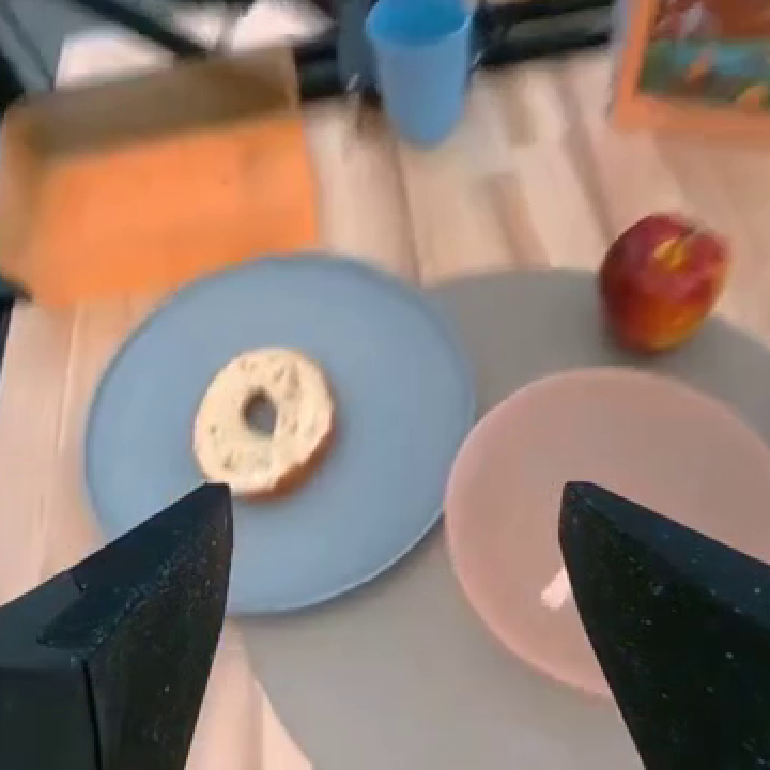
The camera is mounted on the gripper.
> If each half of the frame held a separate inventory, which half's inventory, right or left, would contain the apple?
right
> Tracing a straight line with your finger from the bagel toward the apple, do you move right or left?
right
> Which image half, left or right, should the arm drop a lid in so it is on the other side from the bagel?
right
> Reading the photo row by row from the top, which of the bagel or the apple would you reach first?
the apple
